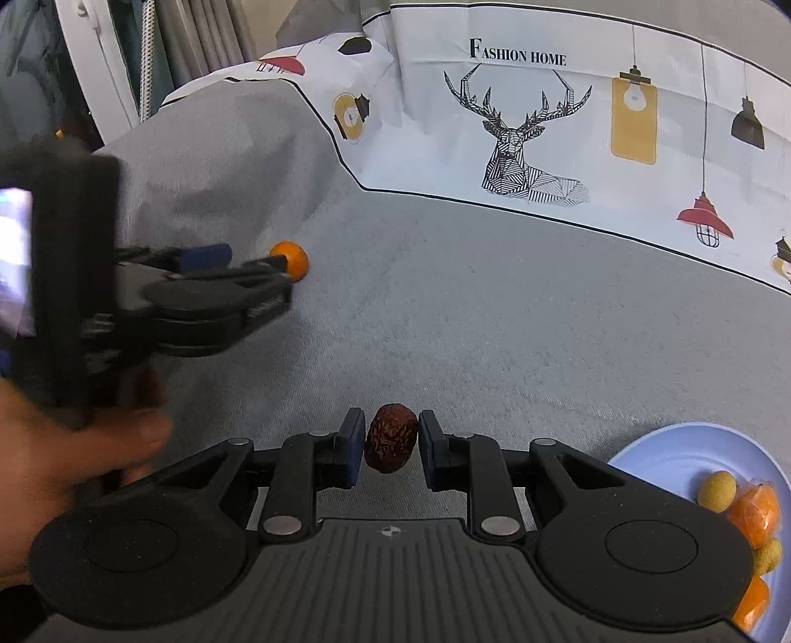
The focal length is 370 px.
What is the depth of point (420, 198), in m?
0.396
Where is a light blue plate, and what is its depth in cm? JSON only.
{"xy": [674, 456], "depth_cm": 17.0}
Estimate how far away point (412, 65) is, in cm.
41.5
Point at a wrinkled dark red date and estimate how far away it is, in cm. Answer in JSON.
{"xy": [391, 438], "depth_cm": 12.9}
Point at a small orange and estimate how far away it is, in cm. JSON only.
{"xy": [297, 264], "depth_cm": 32.0}
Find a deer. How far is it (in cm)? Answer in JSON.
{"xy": [509, 177], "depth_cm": 39.0}
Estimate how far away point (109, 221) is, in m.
0.082
